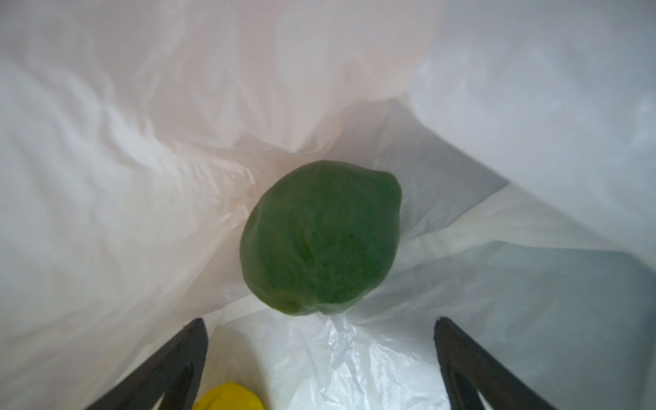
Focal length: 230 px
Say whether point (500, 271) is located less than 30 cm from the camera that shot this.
yes

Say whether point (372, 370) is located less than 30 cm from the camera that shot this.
yes

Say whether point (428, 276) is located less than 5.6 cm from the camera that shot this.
no

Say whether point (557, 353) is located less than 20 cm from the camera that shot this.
yes

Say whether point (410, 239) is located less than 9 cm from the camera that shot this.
no

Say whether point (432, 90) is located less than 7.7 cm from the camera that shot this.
no

